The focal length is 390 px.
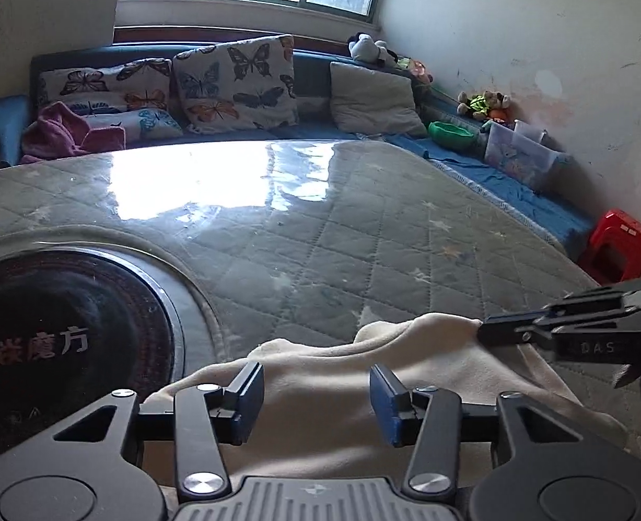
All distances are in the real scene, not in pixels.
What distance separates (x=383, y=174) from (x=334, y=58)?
1872 mm

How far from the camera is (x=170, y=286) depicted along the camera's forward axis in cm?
28.3

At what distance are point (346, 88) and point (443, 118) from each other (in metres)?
0.673

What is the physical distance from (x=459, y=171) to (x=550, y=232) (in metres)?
0.552

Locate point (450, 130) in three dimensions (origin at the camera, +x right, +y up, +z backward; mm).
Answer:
(744, 751, -2061)

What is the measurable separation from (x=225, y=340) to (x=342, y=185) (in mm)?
301

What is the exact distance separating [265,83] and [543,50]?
1.621 m

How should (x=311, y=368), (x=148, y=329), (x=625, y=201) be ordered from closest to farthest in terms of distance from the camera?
(x=311, y=368) < (x=148, y=329) < (x=625, y=201)

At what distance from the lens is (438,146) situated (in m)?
2.040

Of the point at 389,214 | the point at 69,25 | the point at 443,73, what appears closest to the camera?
the point at 389,214

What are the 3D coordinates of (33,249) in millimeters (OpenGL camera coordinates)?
(-254, 13, -276)

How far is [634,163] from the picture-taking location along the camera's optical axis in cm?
146.7

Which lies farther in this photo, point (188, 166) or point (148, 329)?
point (188, 166)

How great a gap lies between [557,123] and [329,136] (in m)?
1.321

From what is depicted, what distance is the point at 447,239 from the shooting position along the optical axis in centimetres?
42.6

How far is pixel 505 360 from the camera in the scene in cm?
24.1

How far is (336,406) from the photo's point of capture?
176 millimetres

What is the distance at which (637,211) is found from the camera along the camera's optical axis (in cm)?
150.2

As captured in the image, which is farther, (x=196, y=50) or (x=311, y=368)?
(x=196, y=50)

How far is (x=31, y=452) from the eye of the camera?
0.181ft

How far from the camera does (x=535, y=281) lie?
38.7 centimetres

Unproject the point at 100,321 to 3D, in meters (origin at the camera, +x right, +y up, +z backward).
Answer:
(-0.154, -0.041, -0.237)

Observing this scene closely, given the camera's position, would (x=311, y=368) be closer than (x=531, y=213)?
Yes
